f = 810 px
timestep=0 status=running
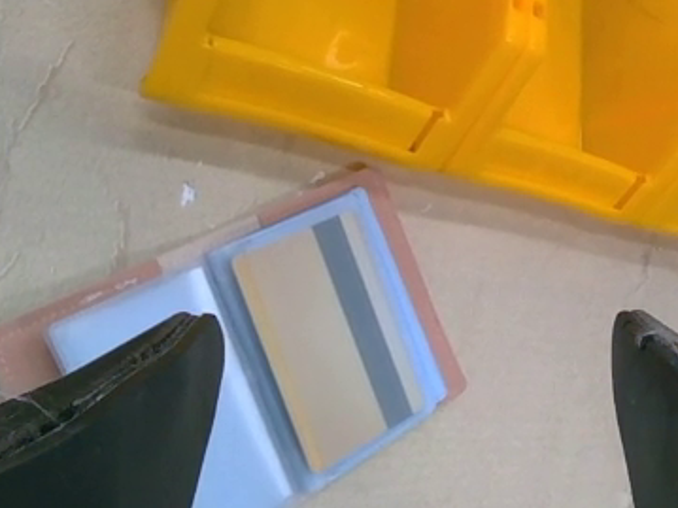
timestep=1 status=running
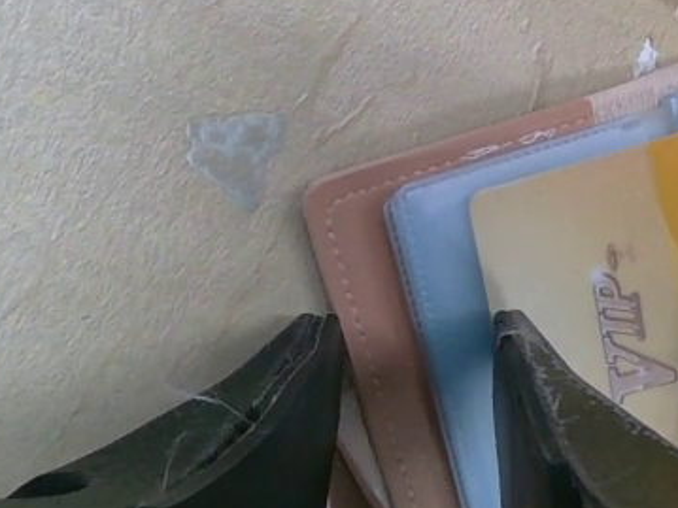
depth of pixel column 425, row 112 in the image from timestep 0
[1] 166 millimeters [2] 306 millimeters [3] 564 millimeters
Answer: 2
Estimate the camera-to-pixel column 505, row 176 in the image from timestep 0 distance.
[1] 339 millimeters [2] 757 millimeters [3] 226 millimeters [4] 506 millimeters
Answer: 1
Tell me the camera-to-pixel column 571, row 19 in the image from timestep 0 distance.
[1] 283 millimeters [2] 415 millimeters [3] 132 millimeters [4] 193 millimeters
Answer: 2
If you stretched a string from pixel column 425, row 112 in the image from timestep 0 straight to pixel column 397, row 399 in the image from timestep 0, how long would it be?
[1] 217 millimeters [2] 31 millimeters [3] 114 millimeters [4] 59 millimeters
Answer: 3
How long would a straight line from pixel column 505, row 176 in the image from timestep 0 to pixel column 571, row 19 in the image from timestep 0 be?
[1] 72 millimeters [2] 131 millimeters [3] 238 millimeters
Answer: 2
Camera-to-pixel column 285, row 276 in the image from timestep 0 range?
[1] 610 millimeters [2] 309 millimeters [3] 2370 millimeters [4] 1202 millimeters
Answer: 2
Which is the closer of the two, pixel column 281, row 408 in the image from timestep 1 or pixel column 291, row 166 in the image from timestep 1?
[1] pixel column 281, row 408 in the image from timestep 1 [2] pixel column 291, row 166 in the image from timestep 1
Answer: 1
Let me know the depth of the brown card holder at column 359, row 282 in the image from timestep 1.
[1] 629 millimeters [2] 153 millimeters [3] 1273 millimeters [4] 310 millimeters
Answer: 2
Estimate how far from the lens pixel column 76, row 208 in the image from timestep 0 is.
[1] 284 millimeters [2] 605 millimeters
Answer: 1
